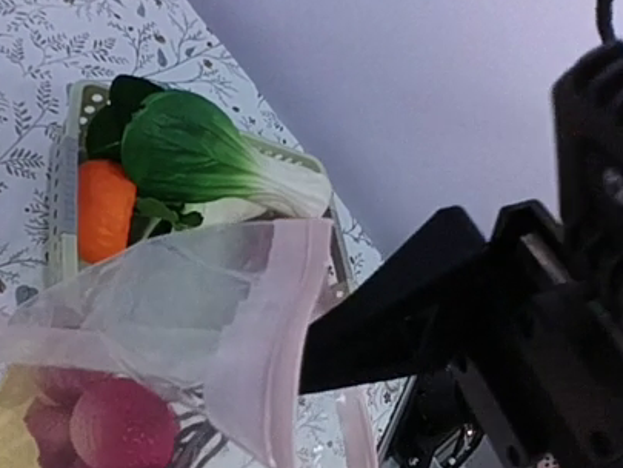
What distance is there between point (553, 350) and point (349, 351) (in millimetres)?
59

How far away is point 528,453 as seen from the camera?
146 mm

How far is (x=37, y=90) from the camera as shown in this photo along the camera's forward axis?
44.7 centimetres

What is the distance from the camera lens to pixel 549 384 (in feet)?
0.43

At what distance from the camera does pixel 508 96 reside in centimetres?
62.7

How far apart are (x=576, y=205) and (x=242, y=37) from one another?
2.336ft

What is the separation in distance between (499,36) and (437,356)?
0.54 metres

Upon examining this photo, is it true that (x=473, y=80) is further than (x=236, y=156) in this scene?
Yes

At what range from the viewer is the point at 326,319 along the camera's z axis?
5.77 inches

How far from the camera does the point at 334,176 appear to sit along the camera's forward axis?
0.78m

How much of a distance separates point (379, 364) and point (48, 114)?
16.49 inches

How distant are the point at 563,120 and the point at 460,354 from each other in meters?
0.10

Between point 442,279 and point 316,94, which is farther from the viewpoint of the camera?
point 316,94

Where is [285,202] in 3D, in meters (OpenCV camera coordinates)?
(-0.025, -0.030, 0.493)

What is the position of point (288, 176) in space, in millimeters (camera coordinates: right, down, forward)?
(-21, -54, 487)

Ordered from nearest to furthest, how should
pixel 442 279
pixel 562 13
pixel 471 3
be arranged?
pixel 442 279 < pixel 562 13 < pixel 471 3

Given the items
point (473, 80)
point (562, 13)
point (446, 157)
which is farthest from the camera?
point (446, 157)

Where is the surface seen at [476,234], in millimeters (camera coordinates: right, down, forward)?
(48, 0, 148)

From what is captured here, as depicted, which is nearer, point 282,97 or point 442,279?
point 442,279

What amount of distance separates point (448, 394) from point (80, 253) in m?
0.46

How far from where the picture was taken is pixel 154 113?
36.6 cm

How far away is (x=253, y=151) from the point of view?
1.497ft

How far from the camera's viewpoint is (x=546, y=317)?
129 millimetres
